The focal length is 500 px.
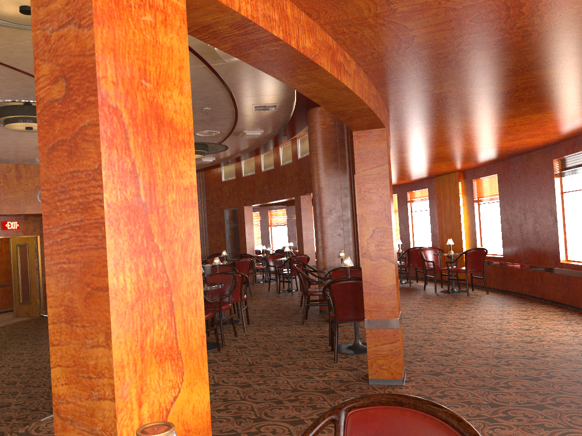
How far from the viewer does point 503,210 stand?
855 cm

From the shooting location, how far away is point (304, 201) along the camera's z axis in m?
10.9

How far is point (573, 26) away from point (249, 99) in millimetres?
5044

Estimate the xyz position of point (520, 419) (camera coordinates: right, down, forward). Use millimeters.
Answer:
(1438, 1223, 3159)

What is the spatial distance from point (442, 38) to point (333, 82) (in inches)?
24.9

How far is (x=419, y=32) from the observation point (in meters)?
2.59

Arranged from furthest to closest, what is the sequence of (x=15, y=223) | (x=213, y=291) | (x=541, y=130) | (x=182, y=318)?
(x=15, y=223), (x=213, y=291), (x=541, y=130), (x=182, y=318)

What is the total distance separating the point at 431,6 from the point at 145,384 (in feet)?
6.55

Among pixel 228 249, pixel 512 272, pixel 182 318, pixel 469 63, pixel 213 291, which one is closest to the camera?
pixel 182 318

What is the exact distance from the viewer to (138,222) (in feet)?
4.36

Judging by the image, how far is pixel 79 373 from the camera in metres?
1.31

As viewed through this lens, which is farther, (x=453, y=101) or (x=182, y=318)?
(x=453, y=101)

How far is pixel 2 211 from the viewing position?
35.4 feet

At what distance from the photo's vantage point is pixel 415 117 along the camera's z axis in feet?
15.2

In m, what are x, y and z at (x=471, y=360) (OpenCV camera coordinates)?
(1.64, 1.23, 4.57)

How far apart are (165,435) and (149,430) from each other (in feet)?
0.10

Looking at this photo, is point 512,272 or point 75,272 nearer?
point 75,272

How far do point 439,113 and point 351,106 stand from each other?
1596 millimetres

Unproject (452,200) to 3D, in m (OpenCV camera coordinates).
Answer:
(3.24, -0.50, 10.11)

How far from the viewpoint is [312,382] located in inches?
166

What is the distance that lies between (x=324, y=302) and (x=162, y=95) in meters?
6.51

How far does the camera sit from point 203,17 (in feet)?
5.93

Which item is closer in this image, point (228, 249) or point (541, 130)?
point (541, 130)
